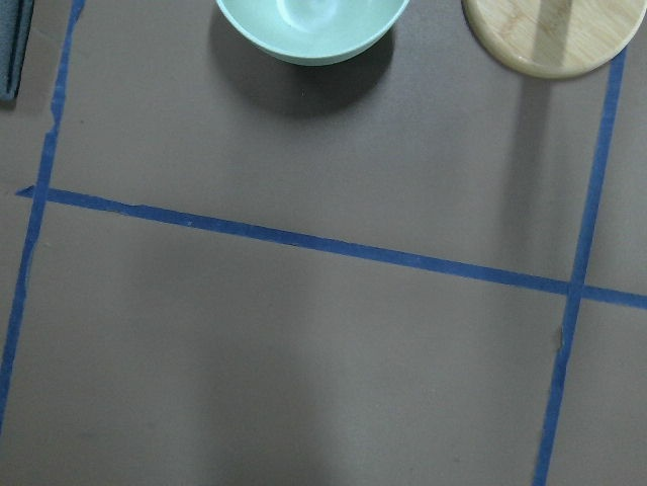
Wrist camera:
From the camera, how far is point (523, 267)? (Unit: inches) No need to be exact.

Point (523, 267) is at a depth of 14 inches.

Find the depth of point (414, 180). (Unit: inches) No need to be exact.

Along the camera's viewing axis, point (414, 180) is 14 inches out.

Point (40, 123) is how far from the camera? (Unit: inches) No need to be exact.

The z-distance from the camera to point (40, 123) is 14 inches.

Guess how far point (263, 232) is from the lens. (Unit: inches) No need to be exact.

Looking through the camera, point (263, 232) is about 14 inches away.

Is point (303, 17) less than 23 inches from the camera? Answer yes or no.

yes

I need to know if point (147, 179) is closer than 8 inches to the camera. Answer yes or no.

no

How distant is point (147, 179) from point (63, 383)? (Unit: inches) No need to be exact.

The Euclidean distance from point (63, 383) to point (147, 179) measures 6 inches.

